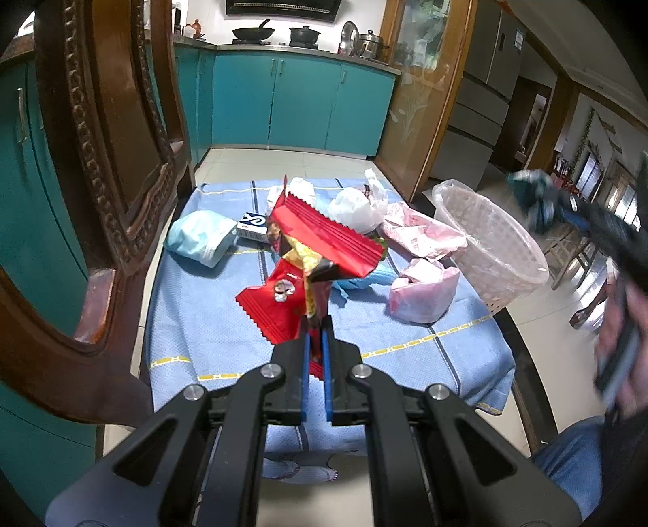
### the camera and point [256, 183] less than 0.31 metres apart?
no

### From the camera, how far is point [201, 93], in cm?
~108.3 centimetres

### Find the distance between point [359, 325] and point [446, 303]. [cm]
~10.4 centimetres

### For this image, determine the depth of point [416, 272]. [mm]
~242 millimetres

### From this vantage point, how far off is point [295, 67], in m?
~1.273 metres

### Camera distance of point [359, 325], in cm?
~25.0 centimetres

